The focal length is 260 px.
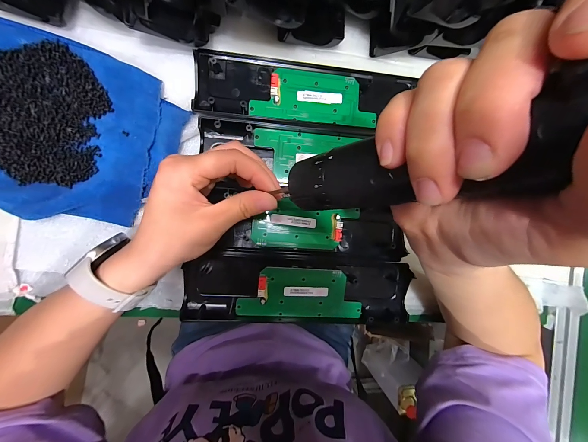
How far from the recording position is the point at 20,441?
200mm

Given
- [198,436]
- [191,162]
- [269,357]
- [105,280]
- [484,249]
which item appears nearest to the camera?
[484,249]

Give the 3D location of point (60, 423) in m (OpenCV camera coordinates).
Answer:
(-0.206, 0.178, 0.225)

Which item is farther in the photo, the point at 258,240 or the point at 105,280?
the point at 258,240

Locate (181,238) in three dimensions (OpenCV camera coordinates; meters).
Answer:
(-0.078, 0.012, 0.179)

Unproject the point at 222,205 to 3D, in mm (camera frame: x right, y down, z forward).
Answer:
(-53, -11, 191)

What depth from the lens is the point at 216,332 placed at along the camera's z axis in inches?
16.76

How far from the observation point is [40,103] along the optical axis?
23.5 centimetres

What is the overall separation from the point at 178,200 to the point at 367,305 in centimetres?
23.7

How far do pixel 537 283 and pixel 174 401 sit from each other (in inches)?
18.68

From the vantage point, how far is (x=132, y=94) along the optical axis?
0.25m

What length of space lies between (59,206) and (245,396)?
10.27 inches

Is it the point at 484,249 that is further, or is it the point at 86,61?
the point at 86,61

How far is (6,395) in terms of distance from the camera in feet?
0.69

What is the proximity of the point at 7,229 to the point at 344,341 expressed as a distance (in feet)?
1.60

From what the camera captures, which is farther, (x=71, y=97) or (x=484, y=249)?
(x=71, y=97)

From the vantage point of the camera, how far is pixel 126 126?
251 millimetres

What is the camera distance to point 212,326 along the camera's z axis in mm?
439

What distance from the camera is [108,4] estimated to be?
23.0 centimetres

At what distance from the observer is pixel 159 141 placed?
25.6cm

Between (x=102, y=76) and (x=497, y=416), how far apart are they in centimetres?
45.2

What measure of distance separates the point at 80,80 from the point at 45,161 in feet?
0.27

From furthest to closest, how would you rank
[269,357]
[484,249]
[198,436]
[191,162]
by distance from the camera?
[269,357] > [198,436] > [191,162] > [484,249]
